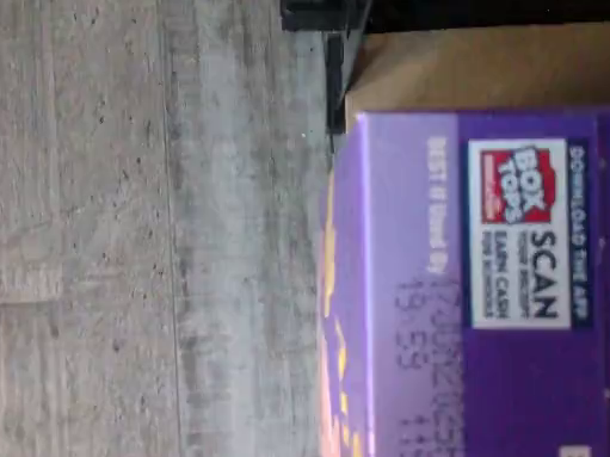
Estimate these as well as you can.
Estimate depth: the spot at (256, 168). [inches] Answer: 14.8 inches
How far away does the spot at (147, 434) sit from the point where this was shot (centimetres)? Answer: 37.2 centimetres
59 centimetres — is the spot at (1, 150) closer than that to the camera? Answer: yes
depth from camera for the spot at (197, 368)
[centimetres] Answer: 37.3 centimetres
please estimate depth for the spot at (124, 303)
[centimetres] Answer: 37.2 centimetres
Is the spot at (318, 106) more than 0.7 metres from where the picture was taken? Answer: no
